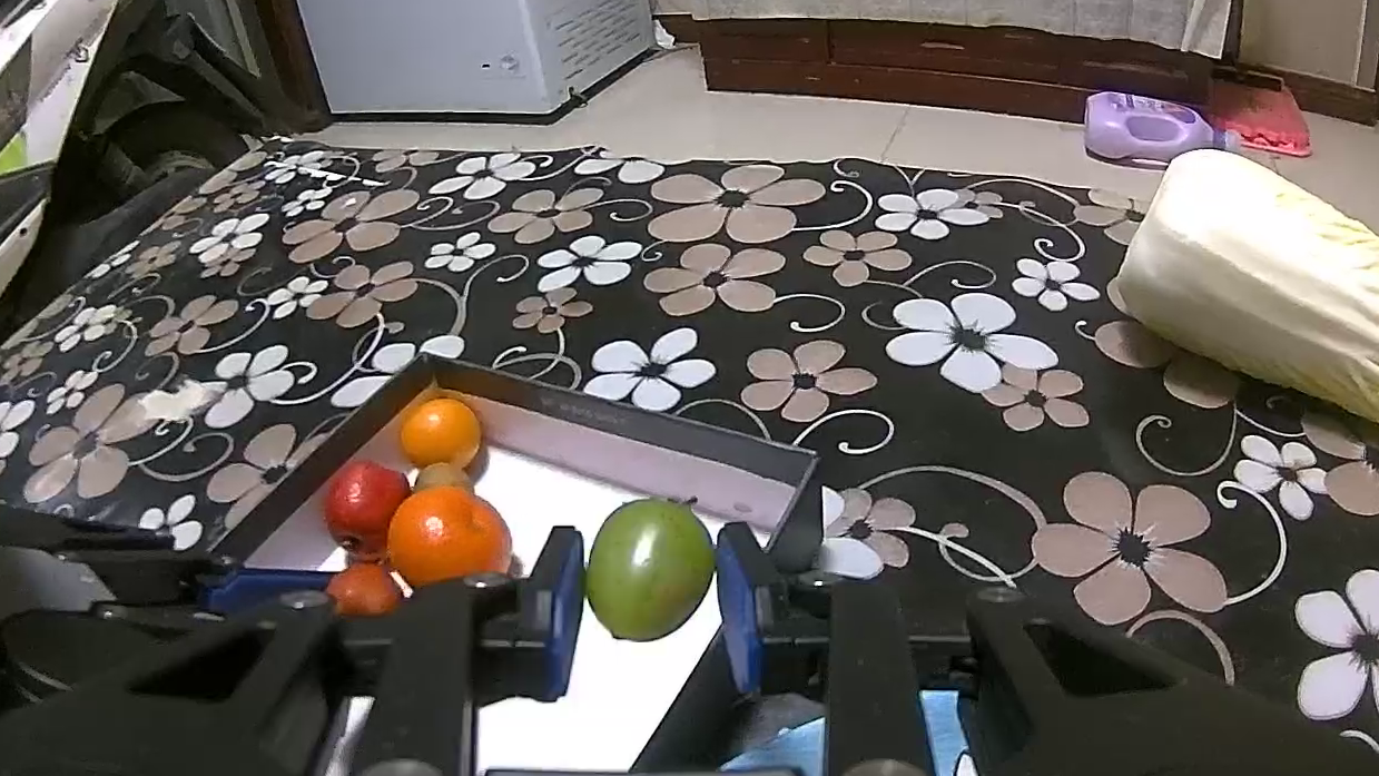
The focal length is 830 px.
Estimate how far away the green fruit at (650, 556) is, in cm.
14.7
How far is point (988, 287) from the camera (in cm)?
37.3
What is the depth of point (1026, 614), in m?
0.082
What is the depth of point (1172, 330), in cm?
29.9
